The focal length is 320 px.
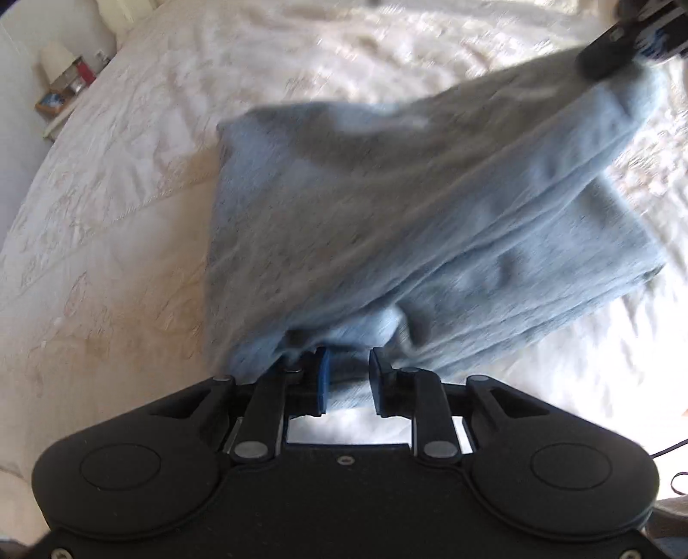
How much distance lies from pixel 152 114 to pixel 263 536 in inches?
20.86

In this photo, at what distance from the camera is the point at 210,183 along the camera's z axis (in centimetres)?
27.2

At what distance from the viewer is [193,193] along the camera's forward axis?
0.27 metres

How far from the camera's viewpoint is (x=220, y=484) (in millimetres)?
49

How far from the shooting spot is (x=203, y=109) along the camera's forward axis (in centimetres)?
32.9

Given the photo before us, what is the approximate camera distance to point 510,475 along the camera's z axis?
0.163ft

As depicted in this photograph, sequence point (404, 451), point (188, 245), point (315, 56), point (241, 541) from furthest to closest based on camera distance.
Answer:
point (315, 56)
point (188, 245)
point (404, 451)
point (241, 541)

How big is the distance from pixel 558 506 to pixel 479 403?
0.04m

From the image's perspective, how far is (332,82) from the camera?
0.31m

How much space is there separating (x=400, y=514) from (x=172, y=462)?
0.05 metres

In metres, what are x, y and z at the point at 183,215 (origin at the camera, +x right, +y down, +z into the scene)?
(-0.157, -0.066, 0.263)

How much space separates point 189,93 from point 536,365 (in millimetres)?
527

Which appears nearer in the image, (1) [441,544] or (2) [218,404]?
(1) [441,544]

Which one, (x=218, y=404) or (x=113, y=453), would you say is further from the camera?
(x=218, y=404)

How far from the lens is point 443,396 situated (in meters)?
0.09

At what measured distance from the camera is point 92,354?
0.723 ft

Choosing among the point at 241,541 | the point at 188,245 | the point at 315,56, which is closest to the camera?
the point at 241,541

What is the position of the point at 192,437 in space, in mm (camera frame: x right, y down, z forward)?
(-36, 34, 60)

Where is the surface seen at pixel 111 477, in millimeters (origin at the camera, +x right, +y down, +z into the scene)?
(-49, 39, 42)

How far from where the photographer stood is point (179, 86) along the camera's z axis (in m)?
0.39

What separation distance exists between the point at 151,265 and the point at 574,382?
350 mm

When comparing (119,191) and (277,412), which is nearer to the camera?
(277,412)

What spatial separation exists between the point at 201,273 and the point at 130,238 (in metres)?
0.12
